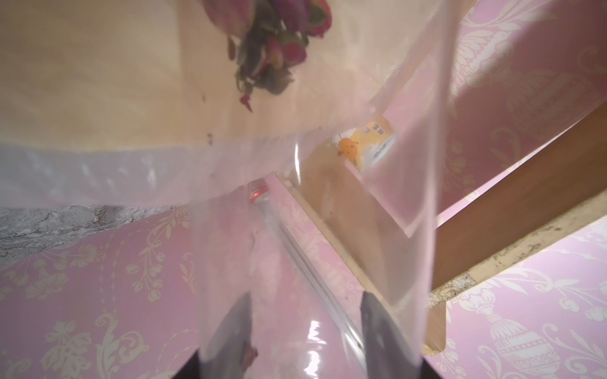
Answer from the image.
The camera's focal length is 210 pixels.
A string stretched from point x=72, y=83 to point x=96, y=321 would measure 0.55 meters.
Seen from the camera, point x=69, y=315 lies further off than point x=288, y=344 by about 0.32 meters.
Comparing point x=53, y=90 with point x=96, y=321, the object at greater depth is point x=96, y=321.
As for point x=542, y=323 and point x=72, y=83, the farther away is point x=542, y=323.
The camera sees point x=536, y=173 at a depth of 0.25 meters.
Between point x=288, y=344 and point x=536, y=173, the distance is 0.34 meters.
